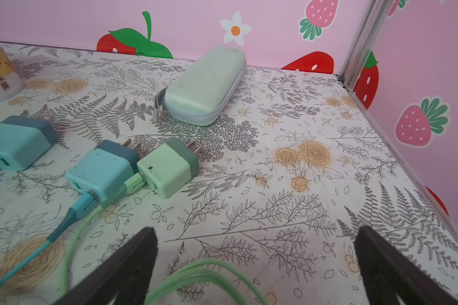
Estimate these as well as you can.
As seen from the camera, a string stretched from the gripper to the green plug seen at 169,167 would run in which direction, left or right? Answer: left
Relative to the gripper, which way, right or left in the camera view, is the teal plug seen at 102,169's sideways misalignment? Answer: left
